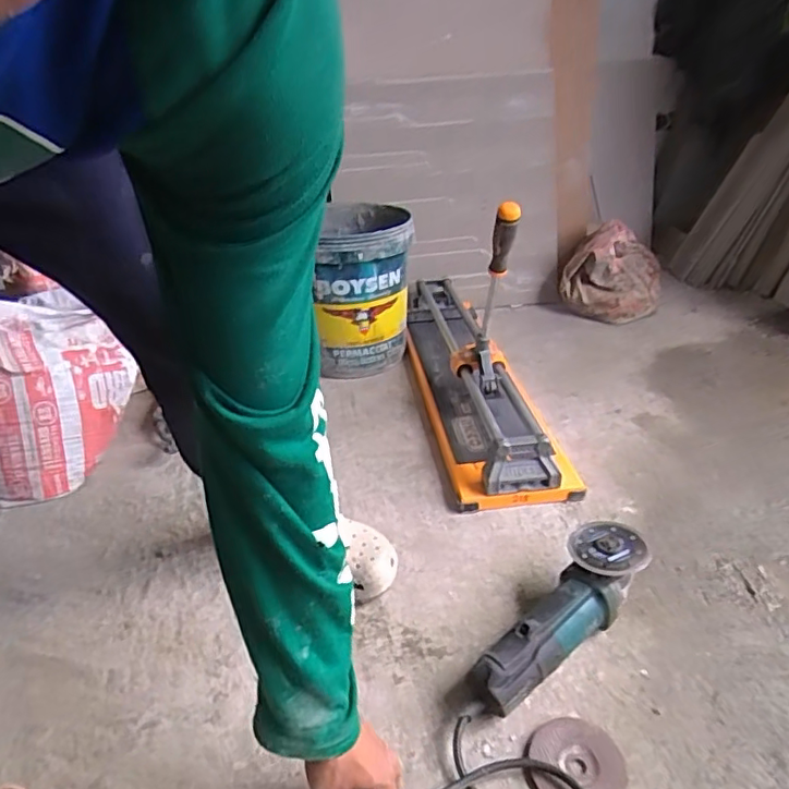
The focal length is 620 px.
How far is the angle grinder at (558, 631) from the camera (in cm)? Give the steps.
Edges: (630, 527), (492, 713)
Physical size ≈ 27.9 cm
Apparent size = √((630 - 492)² + (713 - 527)²) = 232 px
Depth = focal length × physical size / apparent size = 620 × 27.9 / 232 = 74.6 cm
